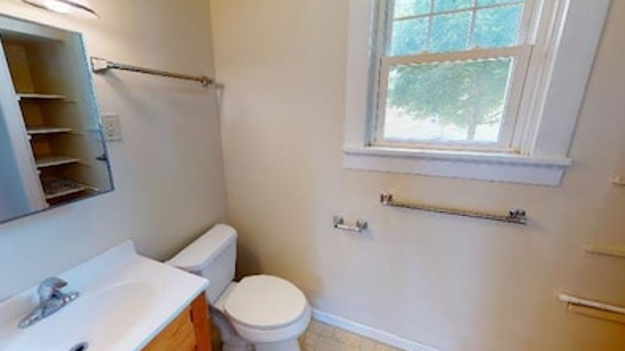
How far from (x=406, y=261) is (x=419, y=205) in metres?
0.33

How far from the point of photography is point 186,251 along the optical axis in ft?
4.65

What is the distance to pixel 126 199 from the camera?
1.18m

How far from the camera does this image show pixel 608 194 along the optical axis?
3.75 ft

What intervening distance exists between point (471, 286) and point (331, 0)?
59.8 inches

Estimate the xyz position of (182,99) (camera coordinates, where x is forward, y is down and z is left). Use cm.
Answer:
(139, -39, 67)

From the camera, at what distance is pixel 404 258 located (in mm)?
1533

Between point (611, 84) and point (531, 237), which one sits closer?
point (611, 84)

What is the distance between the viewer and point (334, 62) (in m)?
1.35

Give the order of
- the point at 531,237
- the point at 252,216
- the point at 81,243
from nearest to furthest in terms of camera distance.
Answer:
the point at 81,243 < the point at 531,237 < the point at 252,216

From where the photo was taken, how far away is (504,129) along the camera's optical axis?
1270mm

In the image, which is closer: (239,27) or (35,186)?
(35,186)

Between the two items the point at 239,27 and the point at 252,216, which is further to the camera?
the point at 252,216

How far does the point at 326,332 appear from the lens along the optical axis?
5.89 feet

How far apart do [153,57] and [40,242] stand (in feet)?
2.73

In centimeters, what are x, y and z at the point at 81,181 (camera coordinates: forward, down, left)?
(99, 2, 84)

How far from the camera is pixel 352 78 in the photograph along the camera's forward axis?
1.32m

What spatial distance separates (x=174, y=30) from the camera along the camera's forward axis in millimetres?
1292

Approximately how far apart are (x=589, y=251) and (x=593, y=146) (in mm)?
437

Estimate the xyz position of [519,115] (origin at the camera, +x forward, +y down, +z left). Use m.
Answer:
(1.24, -0.26, -0.86)

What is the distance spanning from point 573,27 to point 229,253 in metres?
1.77

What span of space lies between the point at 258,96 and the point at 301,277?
3.73 feet

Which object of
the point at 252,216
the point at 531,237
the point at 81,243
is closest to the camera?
the point at 81,243
